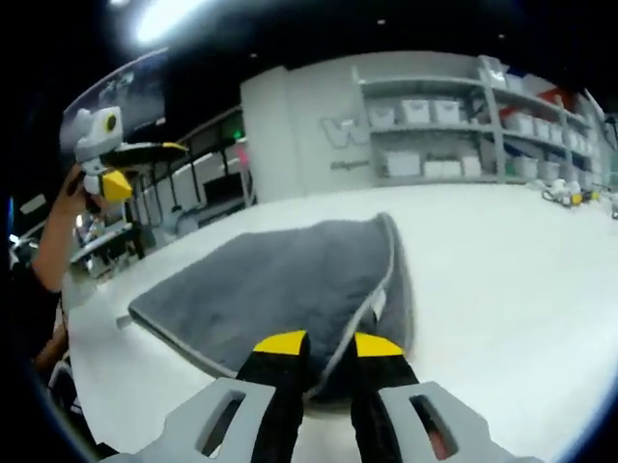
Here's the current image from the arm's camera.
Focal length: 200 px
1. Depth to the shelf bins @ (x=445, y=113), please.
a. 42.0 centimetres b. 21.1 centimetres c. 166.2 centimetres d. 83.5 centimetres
c
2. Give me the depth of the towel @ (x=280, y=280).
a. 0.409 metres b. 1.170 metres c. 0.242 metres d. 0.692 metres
c
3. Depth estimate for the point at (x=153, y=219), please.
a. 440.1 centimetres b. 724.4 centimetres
a
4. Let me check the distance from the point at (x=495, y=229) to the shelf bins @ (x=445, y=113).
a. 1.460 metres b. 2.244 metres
b
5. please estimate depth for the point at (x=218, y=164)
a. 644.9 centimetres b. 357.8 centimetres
b
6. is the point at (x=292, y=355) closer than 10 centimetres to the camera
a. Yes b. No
a
